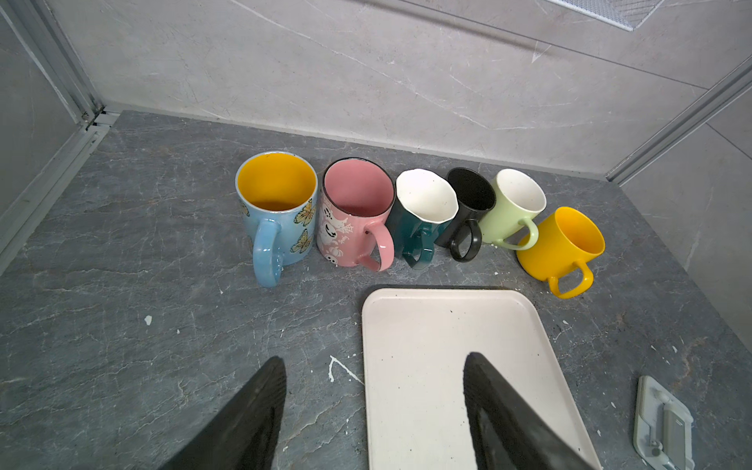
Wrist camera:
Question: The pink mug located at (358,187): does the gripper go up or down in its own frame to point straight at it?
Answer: To aim directly at the pink mug located at (358,187), the end effector must shift, in its own frame, down.

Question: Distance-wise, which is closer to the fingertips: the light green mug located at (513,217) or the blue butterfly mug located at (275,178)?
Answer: The nearer one: the blue butterfly mug.

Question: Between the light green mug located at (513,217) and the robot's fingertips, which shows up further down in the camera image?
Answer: The robot's fingertips are further down in the camera image.

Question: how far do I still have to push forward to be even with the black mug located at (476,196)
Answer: Estimated 328 millimeters.

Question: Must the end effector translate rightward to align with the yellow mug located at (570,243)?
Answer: yes

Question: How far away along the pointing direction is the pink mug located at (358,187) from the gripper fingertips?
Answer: That'd be 270 millimeters.

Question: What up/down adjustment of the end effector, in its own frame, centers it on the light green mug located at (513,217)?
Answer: Shift 82 millimeters down.

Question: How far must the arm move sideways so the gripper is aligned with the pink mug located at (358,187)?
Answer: Should be 19 millimeters to the left.

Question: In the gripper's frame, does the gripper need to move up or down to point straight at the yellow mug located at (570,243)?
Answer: Move the gripper down.

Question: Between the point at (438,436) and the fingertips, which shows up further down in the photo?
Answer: The point at (438,436) is further down in the photo.

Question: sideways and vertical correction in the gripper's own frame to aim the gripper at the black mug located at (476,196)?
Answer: It's 164 millimeters to the right and 65 millimeters down.

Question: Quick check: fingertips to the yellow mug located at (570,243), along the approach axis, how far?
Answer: Around 256 millimeters to go.

